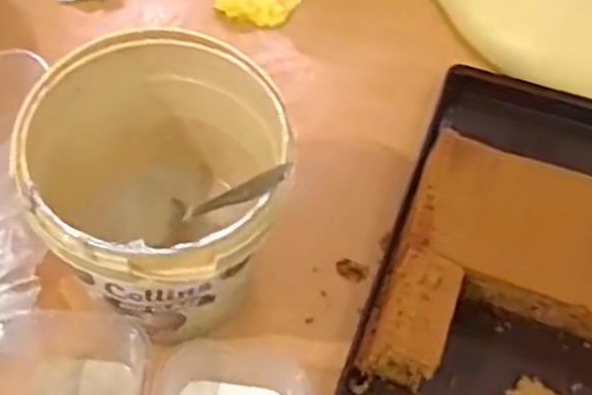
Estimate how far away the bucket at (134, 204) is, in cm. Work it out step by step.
Edges: (158, 30), (160, 341)
Physical size ≈ 16.4 cm
Apparent size = sqrt((160 - 158)^2 + (341 - 30)^2) = 311 px
Focal length ≈ 750 px
Distance = focal length * physical size / apparent size = 750 * 16.4 / 311 = 39.5 cm
